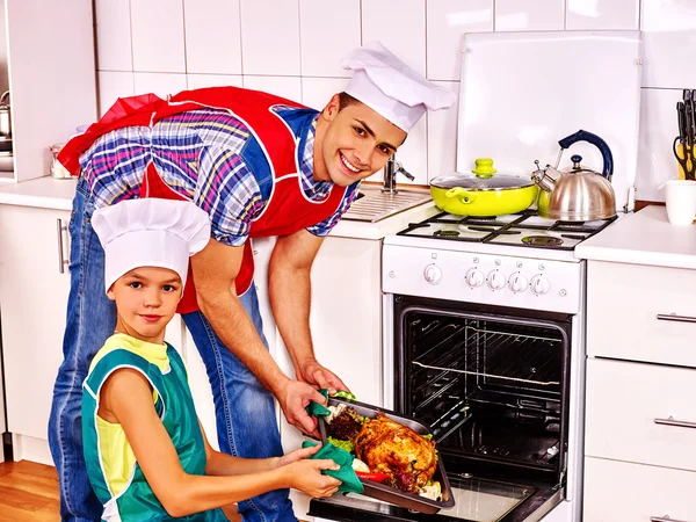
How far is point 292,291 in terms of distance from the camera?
2.47m

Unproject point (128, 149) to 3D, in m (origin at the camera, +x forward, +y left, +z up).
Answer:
(2.23, 0.45, 0.23)

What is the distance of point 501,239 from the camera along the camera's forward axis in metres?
2.60

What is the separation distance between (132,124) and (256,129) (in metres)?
0.33

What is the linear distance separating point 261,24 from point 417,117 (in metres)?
1.43

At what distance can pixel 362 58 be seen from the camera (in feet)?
6.68

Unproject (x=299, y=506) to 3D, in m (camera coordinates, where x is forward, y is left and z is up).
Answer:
(2.95, 0.13, -0.66)

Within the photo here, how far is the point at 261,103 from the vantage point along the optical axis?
7.07 feet

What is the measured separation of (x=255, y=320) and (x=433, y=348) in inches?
22.8

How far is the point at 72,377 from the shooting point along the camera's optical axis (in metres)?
2.37

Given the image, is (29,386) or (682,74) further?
(29,386)

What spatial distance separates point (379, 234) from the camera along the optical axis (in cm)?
267

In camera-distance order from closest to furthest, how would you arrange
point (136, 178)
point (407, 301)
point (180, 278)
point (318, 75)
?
point (180, 278)
point (136, 178)
point (407, 301)
point (318, 75)

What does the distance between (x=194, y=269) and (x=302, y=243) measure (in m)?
0.34

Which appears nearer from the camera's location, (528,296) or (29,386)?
(528,296)

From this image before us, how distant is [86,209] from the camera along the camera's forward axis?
229cm

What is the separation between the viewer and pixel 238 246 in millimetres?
2129

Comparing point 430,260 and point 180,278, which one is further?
point 430,260

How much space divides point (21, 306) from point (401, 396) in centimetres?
124

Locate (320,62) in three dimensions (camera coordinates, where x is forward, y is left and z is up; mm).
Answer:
(3275, 82, 595)

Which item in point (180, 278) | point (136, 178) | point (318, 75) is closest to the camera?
point (180, 278)

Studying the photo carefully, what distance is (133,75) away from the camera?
3621 millimetres

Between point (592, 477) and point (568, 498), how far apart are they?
0.08m
